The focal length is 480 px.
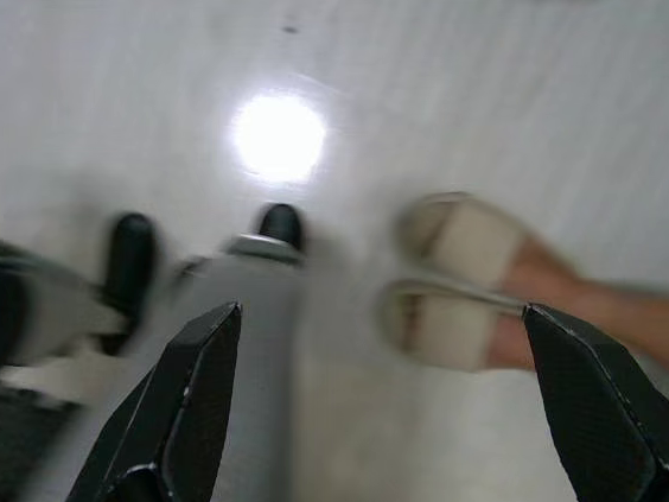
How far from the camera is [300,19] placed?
1.918 ft

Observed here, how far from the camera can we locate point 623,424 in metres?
0.073

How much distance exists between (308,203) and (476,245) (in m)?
0.217

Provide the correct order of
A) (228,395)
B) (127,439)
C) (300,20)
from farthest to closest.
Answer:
(300,20), (228,395), (127,439)

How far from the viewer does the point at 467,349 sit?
0.603 m

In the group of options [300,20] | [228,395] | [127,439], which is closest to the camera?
[127,439]

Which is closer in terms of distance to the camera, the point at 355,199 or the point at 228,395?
the point at 228,395

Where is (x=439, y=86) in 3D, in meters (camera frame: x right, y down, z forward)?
(0.131, -0.206, 0.596)

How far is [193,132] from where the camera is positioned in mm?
609

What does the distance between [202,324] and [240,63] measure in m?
0.562

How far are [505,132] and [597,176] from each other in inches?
5.30

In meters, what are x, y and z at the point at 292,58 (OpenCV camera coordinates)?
(-0.052, -0.237, 0.593)

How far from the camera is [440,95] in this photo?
59.8 centimetres

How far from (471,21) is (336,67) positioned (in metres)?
0.174

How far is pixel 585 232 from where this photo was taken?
0.626 meters

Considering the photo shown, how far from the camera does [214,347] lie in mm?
91

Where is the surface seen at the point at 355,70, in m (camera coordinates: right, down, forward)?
(0.026, -0.224, 0.595)

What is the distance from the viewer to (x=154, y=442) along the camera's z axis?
0.069m

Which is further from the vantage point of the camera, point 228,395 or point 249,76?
point 249,76

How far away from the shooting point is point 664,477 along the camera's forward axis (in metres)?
0.065

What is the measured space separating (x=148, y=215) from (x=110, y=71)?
0.181 meters

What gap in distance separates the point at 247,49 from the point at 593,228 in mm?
502
